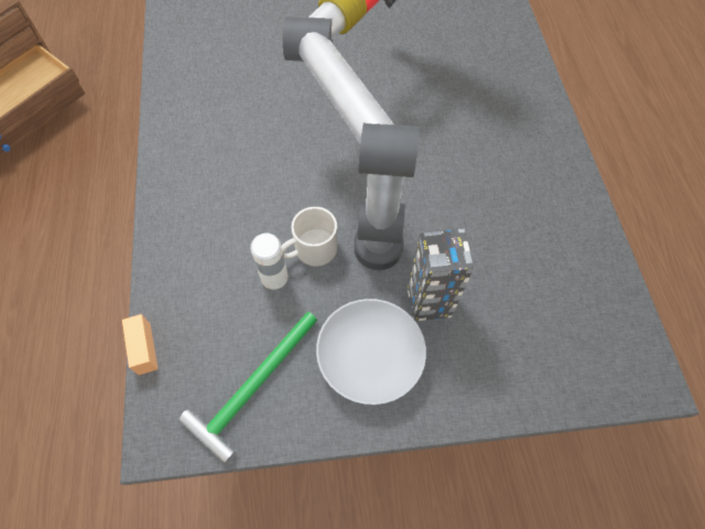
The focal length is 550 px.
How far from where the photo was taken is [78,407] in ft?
5.890

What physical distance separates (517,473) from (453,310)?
0.975 m

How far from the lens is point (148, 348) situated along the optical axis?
0.953 metres

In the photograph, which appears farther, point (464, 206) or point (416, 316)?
point (464, 206)

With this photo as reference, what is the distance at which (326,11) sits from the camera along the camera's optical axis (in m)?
0.960

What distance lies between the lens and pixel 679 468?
1739 mm

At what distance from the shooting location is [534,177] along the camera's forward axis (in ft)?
3.852

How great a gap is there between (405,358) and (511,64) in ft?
2.543

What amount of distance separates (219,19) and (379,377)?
1.007 meters

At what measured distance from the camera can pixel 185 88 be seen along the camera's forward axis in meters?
1.286

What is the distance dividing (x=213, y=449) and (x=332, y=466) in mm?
905

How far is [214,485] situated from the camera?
1694 mm

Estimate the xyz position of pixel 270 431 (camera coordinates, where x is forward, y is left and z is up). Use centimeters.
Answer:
(93.6, 14.1, -28.7)

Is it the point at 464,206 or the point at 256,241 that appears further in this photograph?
the point at 464,206

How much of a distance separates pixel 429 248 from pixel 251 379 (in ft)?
1.254

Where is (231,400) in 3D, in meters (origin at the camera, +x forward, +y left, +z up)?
(0.934, 0.208, -0.235)

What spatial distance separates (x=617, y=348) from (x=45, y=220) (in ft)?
6.736

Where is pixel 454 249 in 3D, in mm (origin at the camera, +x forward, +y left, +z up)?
(861, -157, 23)

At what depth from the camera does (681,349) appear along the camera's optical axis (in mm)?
1909

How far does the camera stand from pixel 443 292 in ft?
3.014
